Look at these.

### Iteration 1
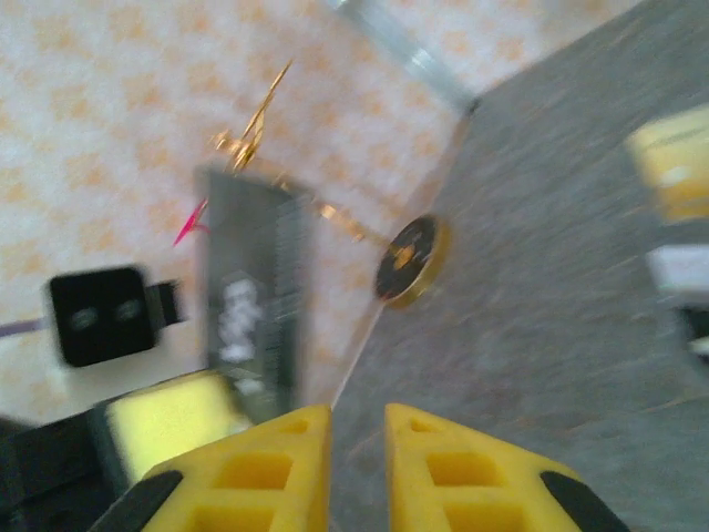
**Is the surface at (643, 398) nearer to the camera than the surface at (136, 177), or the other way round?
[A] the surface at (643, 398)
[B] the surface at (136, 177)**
[A] the surface at (643, 398)

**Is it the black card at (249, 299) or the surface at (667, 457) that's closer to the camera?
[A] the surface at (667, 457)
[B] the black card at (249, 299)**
[B] the black card at (249, 299)

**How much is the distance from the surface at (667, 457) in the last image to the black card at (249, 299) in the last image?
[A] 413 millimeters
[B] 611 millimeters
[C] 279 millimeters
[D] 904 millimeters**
[C] 279 millimeters

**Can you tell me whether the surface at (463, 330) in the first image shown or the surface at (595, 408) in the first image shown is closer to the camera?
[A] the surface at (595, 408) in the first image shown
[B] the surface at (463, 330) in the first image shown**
[A] the surface at (595, 408) in the first image shown


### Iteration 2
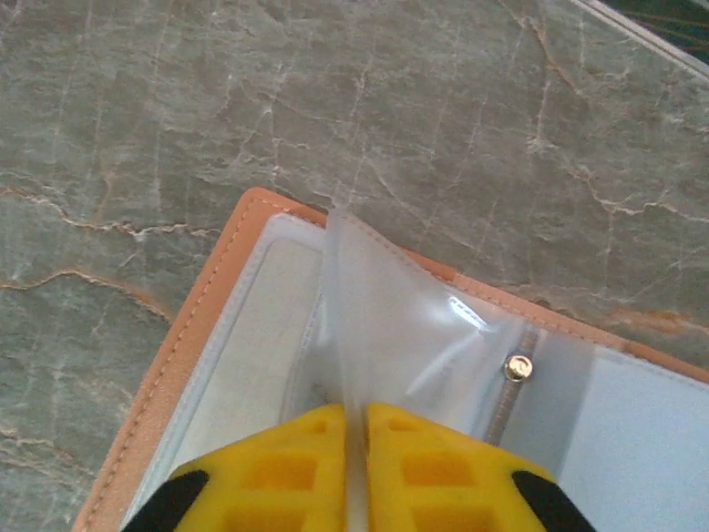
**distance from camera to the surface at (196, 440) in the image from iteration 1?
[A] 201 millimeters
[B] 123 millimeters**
[B] 123 millimeters


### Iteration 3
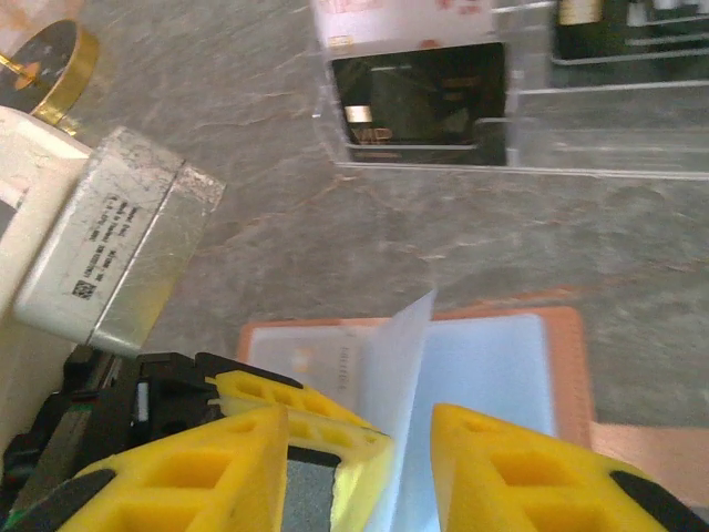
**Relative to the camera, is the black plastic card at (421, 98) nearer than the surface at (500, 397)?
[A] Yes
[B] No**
[B] No

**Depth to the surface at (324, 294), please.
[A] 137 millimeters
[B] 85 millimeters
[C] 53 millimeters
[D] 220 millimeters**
[D] 220 millimeters

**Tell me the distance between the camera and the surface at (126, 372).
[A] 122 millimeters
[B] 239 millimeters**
[A] 122 millimeters

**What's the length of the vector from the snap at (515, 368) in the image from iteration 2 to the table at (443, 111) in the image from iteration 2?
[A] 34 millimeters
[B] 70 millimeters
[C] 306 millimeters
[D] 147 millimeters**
[B] 70 millimeters


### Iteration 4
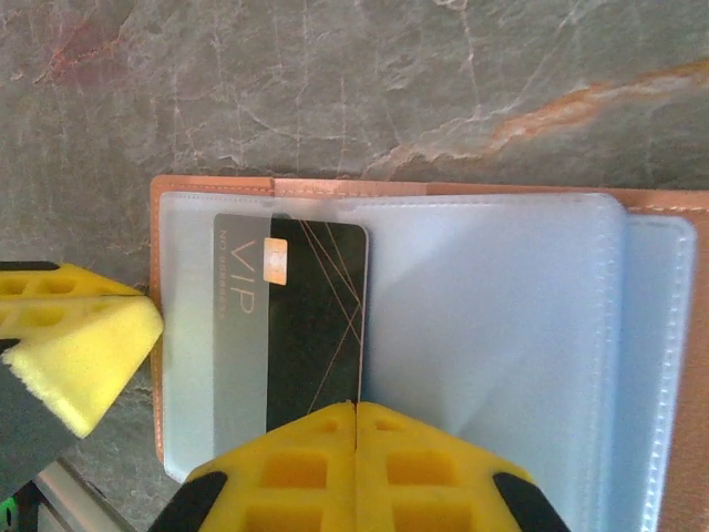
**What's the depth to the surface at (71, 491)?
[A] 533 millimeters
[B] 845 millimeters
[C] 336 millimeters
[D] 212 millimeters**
[D] 212 millimeters


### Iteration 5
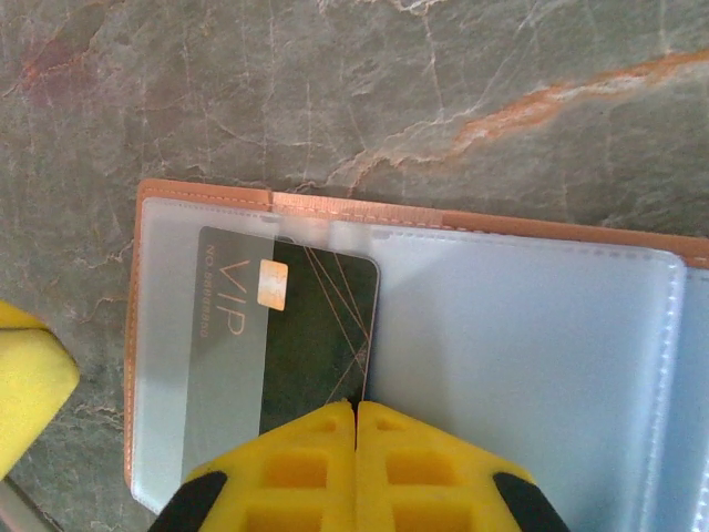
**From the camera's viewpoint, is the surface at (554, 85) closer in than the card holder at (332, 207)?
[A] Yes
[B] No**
[A] Yes

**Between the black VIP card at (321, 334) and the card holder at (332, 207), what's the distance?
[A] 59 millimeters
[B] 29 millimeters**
[B] 29 millimeters

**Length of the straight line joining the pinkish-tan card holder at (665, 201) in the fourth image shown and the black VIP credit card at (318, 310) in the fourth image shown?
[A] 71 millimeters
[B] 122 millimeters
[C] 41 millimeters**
[A] 71 millimeters

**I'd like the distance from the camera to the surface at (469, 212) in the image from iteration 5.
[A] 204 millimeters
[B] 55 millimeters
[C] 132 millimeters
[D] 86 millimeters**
[D] 86 millimeters

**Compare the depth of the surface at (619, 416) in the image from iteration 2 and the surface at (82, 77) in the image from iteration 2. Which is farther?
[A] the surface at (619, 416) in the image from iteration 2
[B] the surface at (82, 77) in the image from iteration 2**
[B] the surface at (82, 77) in the image from iteration 2

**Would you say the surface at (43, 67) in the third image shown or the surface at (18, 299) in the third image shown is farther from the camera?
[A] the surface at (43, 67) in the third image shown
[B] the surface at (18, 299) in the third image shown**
[A] the surface at (43, 67) in the third image shown

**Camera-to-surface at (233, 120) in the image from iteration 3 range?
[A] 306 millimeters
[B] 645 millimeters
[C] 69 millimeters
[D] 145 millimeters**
[A] 306 millimeters

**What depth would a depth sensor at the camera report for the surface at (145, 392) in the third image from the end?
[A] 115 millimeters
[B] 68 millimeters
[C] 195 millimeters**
[A] 115 millimeters

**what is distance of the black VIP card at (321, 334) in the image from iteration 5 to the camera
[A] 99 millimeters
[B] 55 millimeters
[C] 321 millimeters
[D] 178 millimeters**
[A] 99 millimeters

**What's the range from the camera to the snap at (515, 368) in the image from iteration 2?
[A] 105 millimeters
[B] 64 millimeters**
[A] 105 millimeters

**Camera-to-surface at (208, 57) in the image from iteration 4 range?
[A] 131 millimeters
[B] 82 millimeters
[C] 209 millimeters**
[A] 131 millimeters

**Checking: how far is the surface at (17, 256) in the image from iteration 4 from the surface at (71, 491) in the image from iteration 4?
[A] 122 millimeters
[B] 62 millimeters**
[A] 122 millimeters

